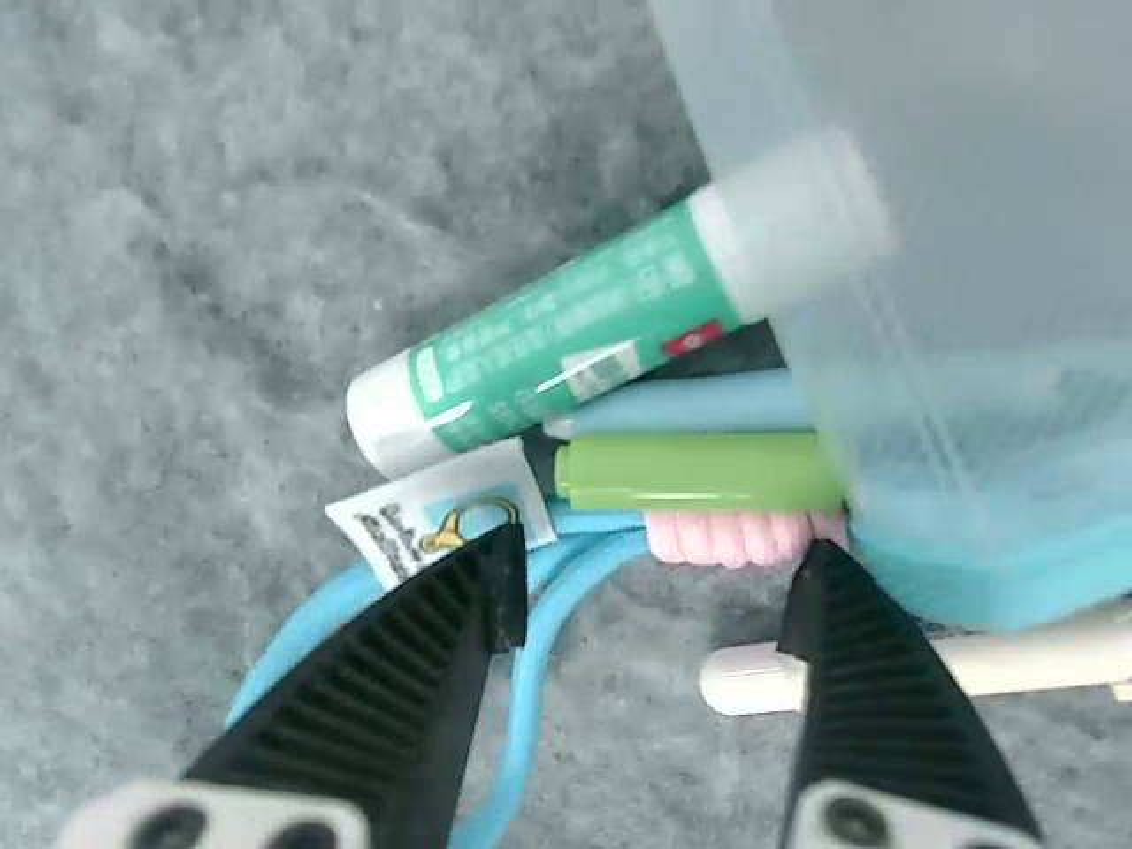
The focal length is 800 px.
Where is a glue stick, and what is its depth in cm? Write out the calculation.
Position in the image: (602, 338)
Endpoints: (355, 442), (874, 182)
Size in the image = √((874 − 355)² + (442 − 182)²) = 580 px
Actual size ≈ 9.1 cm
Distance from the camera = focal length × actual size / size in the image = 800 × 9.1 / 580 = 12.6 cm
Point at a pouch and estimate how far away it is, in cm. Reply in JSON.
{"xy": [938, 266], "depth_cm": 11.6}
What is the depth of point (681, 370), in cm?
13.4
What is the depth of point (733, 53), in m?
0.11
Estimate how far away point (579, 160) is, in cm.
12.5
